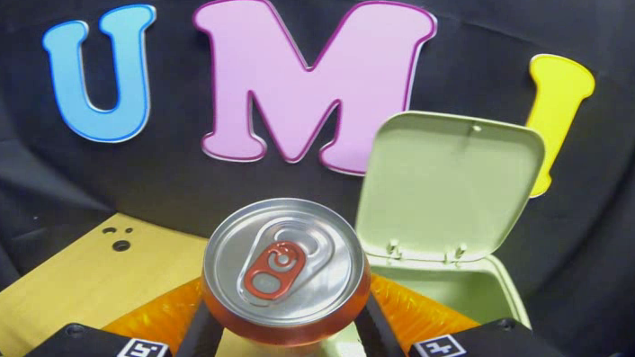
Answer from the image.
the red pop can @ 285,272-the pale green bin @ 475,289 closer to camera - the red pop can
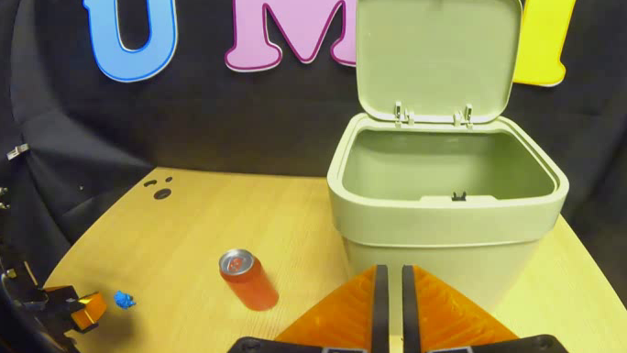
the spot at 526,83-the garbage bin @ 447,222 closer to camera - the garbage bin @ 447,222
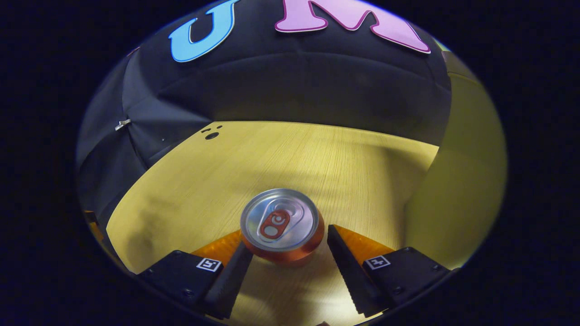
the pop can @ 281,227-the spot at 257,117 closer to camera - the pop can @ 281,227
